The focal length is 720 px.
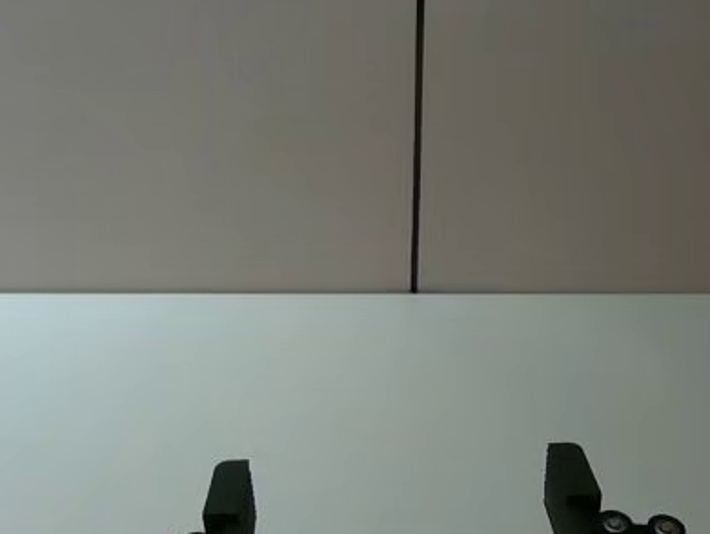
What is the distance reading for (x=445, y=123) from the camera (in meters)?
0.408

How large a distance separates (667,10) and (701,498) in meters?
0.250

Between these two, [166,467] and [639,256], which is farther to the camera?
[639,256]

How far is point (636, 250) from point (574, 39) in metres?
0.149

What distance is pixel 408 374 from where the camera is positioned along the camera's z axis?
1.395 ft

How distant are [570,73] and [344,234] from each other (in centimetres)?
16.7

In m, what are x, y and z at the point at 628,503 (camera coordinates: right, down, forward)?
(0.138, 0.119, 0.355)

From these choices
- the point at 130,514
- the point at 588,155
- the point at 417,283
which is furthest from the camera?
the point at 417,283

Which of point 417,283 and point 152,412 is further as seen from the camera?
point 417,283

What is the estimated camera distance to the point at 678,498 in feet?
1.167

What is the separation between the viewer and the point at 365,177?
1.421 feet

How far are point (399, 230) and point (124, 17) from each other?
199 millimetres

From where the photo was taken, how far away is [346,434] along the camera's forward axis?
1.287 feet

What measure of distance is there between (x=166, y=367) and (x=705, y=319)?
339mm

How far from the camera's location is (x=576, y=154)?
1.357 feet

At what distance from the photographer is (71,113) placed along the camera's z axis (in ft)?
1.379

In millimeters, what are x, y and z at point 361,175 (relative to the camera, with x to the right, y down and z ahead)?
(4, -55, 432)

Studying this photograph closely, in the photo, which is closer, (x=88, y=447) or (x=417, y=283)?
(x=88, y=447)

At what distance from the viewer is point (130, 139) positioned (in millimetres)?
429

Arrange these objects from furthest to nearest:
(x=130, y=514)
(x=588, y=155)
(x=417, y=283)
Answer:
(x=417, y=283)
(x=588, y=155)
(x=130, y=514)

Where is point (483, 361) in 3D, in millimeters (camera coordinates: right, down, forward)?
(78, 57, 430)

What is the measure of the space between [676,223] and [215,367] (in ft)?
0.970

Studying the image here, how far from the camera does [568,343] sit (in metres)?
0.439
